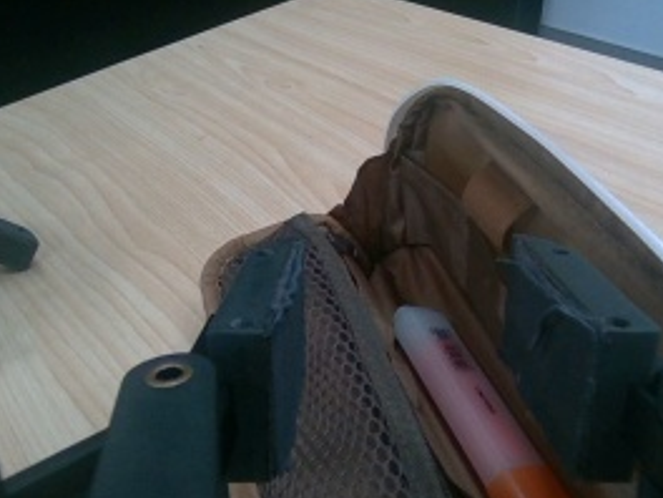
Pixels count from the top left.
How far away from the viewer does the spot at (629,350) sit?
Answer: 6.9 cm.
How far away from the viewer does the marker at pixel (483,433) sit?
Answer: 18.3 cm.
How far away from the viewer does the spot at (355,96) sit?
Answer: 42.1 cm.
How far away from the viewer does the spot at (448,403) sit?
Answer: 19.6 cm.
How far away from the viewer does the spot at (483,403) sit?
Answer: 19.3 cm.
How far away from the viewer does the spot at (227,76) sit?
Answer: 47.0 cm.
